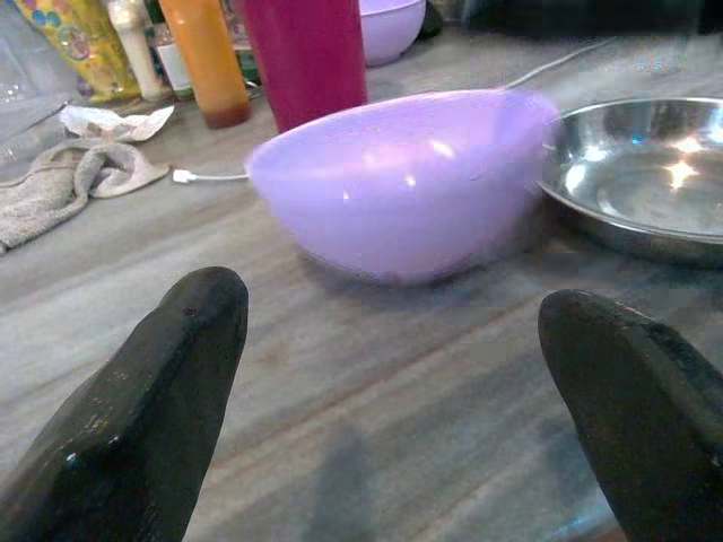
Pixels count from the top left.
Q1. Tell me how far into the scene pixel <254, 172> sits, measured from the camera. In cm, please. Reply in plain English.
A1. Seen from the camera, pixel <254, 172> lies at a depth of 20.2 cm.

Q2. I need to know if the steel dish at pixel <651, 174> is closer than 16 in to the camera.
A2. yes

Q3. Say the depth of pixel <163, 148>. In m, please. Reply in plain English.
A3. Pixel <163, 148> is at a depth of 0.433 m.

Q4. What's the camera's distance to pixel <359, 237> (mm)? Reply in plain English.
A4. Pixel <359, 237> sits 183 mm from the camera.

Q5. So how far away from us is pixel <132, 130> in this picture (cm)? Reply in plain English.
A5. The distance between the lens and pixel <132, 130> is 46.8 cm.

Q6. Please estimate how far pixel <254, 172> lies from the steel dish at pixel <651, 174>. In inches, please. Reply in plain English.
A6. Measured point to point, pixel <254, 172> and the steel dish at pixel <651, 174> are 8.3 in apart.

